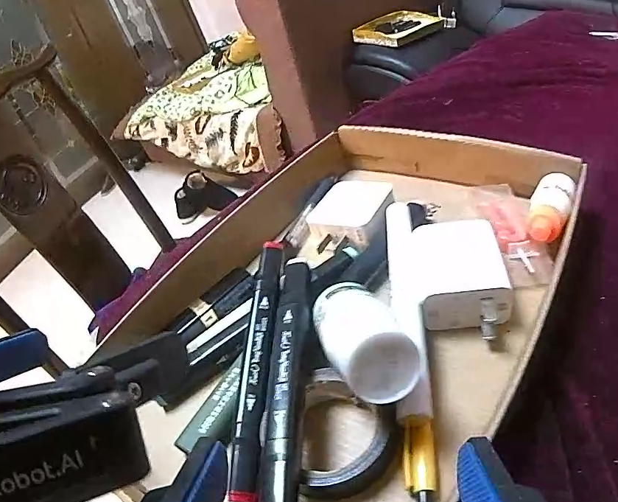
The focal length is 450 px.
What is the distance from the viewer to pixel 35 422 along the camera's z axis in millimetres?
82

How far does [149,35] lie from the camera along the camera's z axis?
285.1 cm

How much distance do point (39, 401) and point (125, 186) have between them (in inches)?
32.07

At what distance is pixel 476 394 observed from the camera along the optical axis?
19.3 centimetres

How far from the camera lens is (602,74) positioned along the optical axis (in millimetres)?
424

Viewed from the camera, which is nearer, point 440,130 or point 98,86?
point 440,130

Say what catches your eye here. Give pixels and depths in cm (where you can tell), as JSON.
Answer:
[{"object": "white charger", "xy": [467, 275], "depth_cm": 21.5}, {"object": "tape ring", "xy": [348, 473]}, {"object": "shallow cardboard tray", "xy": [501, 396]}]

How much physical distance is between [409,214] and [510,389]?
138 mm

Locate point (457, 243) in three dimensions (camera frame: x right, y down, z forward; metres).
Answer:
(0.079, -0.005, 0.234)

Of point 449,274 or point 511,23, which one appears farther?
point 511,23

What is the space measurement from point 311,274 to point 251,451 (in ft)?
0.331

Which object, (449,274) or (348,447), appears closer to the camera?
(348,447)

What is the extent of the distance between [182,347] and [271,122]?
1547mm

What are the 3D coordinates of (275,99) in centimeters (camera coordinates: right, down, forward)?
(-12.3, -53.4, 153.3)

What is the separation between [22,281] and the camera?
2254 mm

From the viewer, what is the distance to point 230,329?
0.827ft

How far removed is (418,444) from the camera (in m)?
0.170

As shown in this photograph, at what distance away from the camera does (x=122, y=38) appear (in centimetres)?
272.6
